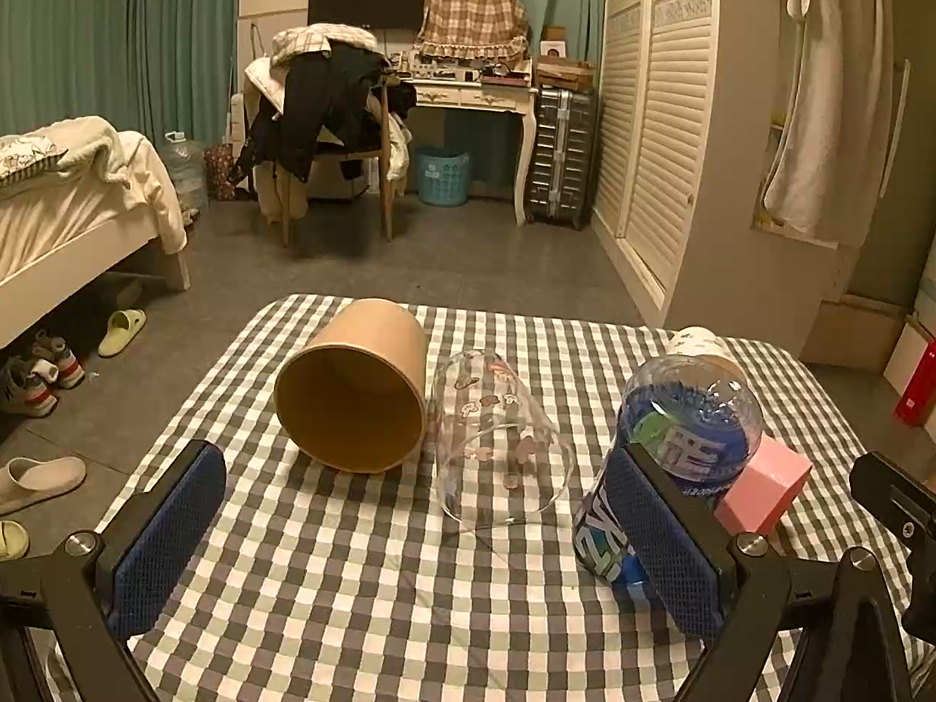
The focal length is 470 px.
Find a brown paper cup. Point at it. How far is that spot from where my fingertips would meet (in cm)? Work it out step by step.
Where the fingertips would meet: pixel (413, 434), depth ≈ 13.1 cm
Brown paper cup: pixel (349, 394), depth ≈ 32.5 cm
Forward = object depth - fingertip depth = 32.5 - 13.1 = 19.4 cm
Right of the fingertips ≈ -4.6 cm
Down from the fingertips ≈ 2.3 cm
Total distance = sqrt(forward^2 + right^2 + down^2) = sqrt(19.4^2 + (-4.6)^2 + 2.3^2) = 20.1 cm
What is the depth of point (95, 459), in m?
0.863
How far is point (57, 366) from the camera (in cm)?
101.4
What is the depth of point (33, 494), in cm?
70.2
